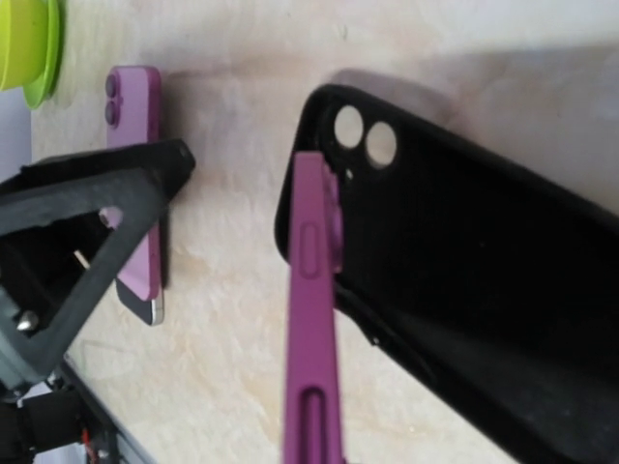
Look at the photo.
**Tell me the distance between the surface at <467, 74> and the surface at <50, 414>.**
about 51.5cm

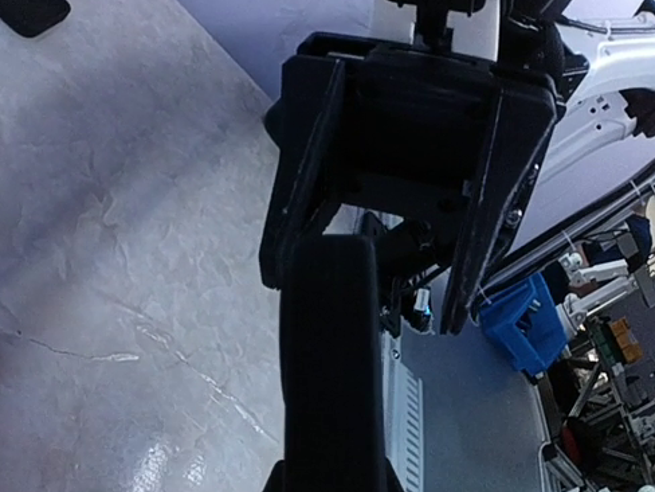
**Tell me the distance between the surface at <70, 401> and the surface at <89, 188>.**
about 14.1cm

